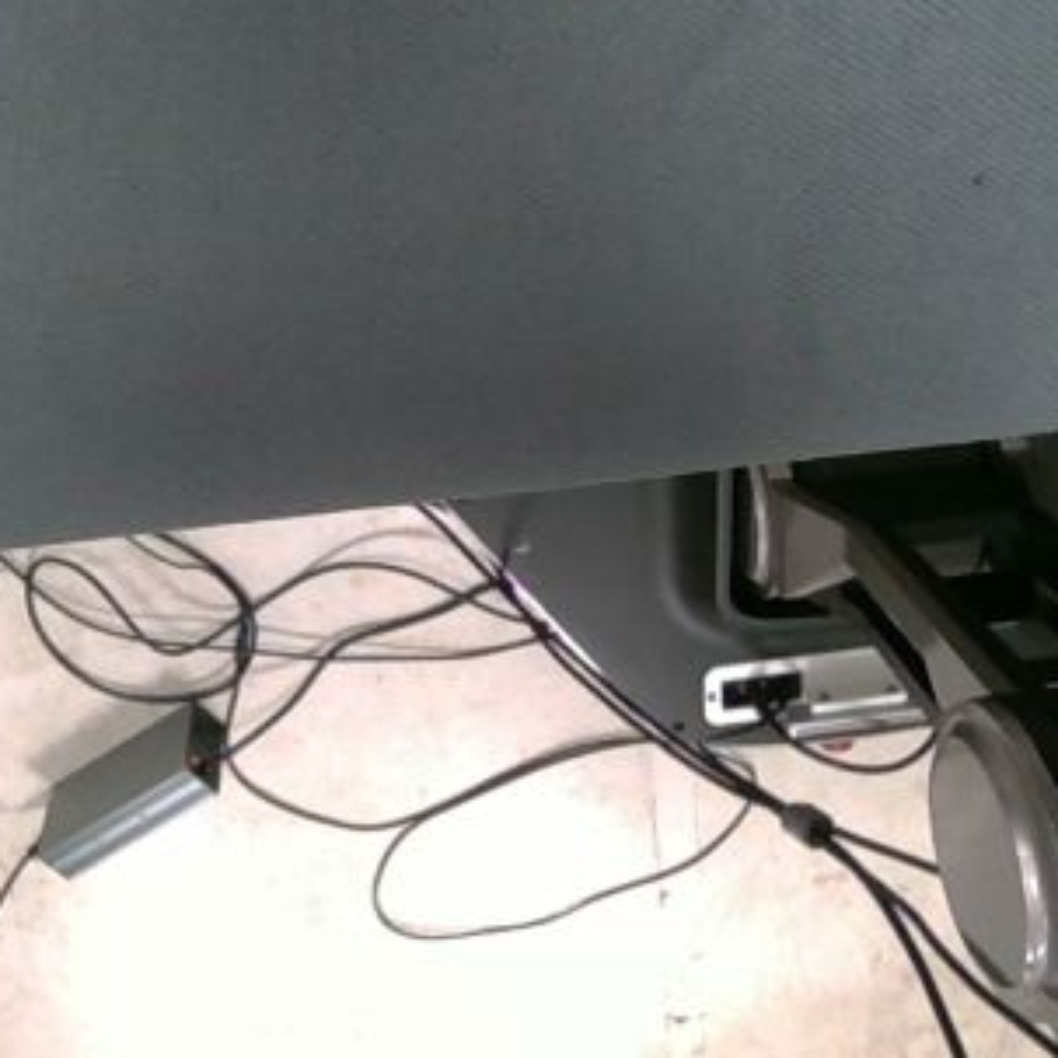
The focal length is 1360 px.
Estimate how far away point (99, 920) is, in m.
1.563
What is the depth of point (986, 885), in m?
0.521
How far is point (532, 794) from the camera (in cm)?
148.4
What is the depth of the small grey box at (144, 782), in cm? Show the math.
Actual size ≈ 22.1 cm
Opposite edges: (39, 850), (222, 733)
Size in the image = √((222 - 39)² + (850 - 733)²) = 217 px
Distance = focal length · actual size / size in the image = 1360 · 22.1 / 217 = 138.5 cm
